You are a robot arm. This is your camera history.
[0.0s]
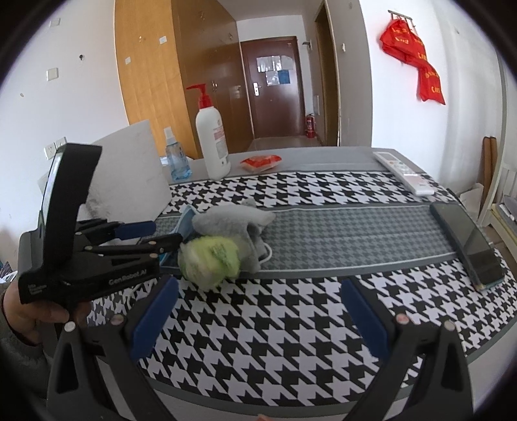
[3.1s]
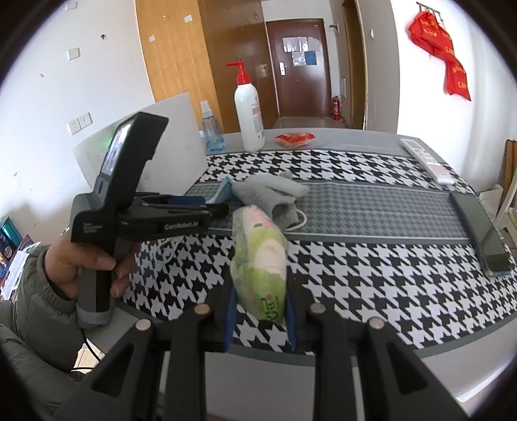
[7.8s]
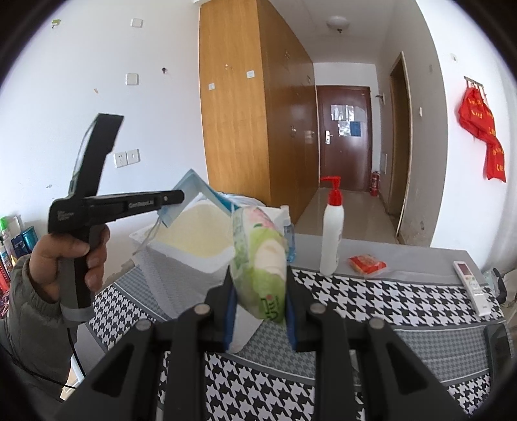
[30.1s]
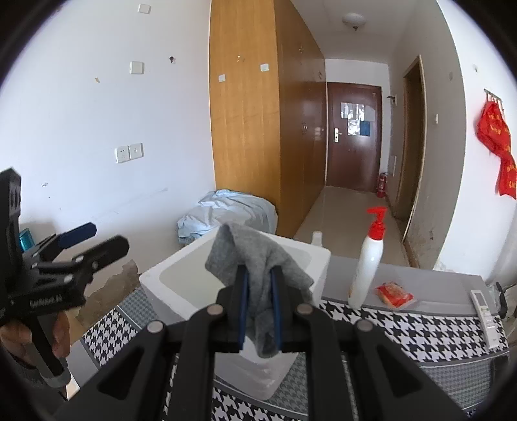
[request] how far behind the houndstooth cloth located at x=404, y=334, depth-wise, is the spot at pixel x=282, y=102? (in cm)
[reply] 96.9 centimetres
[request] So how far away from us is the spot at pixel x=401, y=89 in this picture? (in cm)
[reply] 173.4 centimetres
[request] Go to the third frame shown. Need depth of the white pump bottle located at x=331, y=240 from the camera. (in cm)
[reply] 35.7 centimetres
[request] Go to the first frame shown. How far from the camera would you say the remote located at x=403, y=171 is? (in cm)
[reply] 29.3 centimetres
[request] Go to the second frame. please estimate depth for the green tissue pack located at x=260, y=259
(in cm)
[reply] 9.9 centimetres
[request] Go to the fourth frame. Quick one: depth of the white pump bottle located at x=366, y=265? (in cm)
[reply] 29.3 centimetres
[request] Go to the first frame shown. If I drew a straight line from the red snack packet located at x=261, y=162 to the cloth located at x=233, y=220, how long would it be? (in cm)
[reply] 22.6 centimetres
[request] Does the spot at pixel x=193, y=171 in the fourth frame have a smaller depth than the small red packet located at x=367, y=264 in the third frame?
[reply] no
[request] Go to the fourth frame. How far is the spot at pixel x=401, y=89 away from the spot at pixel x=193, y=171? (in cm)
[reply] 289.3 centimetres
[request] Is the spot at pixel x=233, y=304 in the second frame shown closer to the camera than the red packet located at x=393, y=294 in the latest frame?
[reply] yes
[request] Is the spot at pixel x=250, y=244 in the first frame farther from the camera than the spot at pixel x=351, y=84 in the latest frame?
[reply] no
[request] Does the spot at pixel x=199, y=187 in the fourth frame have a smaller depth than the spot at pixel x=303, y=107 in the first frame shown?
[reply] yes
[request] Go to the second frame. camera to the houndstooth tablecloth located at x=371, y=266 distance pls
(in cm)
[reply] 16.9 centimetres
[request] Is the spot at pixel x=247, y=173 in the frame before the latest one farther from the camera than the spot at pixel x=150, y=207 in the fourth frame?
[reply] yes
